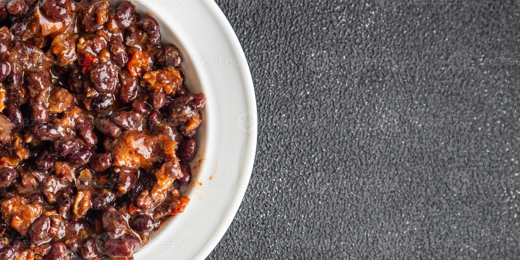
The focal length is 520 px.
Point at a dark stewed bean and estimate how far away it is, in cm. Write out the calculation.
Position in the image: (122, 245)
Edge pixels: (103, 248), (140, 242)
Span in pixels = √((140 - 103)² + (248 - 242)²) = 37 px
True span ≈ 1.8 cm
Depth = focal length · true span / span in pixels = 520 · 1.8 / 37 = 25.3 cm
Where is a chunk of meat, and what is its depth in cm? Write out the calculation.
Position in the image: (141, 150)
Edge pixels: (113, 152), (176, 145)
Span in pixels = √((176 - 113)² + (152 - 145)²) = 63 px
True span ≈ 3.2 cm
Depth = focal length · true span / span in pixels = 520 · 3.2 / 63 = 26.4 cm
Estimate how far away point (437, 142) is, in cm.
34.6
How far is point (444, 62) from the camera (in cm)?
34.1
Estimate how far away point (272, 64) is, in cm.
32.3
